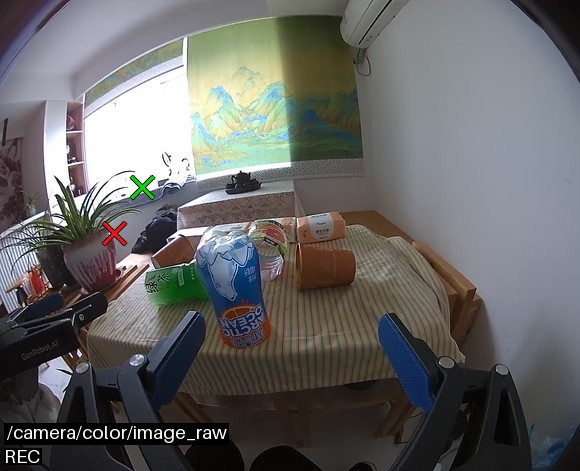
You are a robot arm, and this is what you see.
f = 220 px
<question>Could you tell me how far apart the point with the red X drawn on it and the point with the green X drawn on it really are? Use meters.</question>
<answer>Approximately 0.642m</answer>
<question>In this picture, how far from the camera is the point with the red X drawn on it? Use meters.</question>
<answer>Approximately 2.010m</answer>
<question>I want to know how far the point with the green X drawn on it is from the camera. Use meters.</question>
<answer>Approximately 2.087m</answer>
